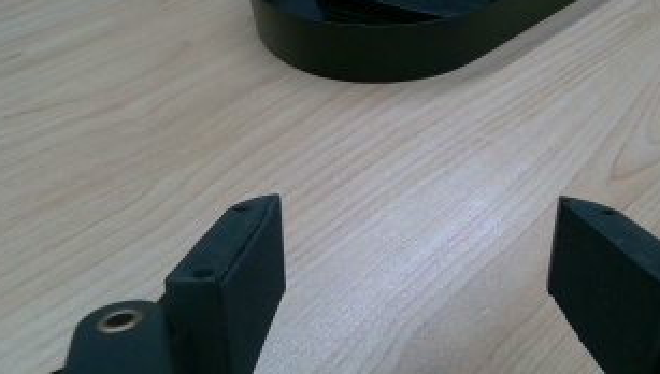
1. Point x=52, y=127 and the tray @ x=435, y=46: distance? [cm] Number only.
18.8
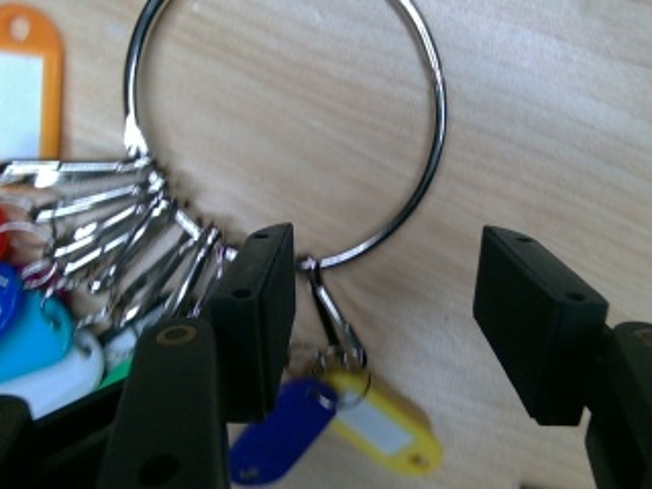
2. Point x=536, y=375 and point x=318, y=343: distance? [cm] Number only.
7.0
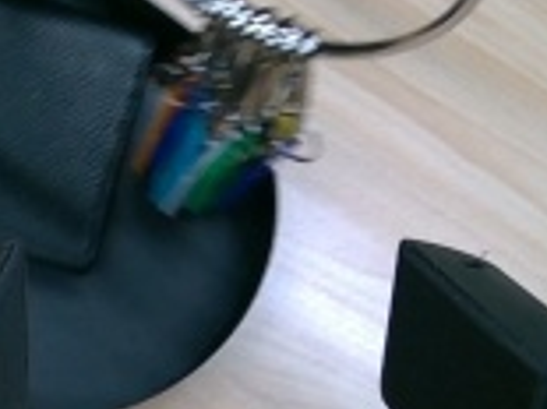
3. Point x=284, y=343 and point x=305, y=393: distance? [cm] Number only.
2.0
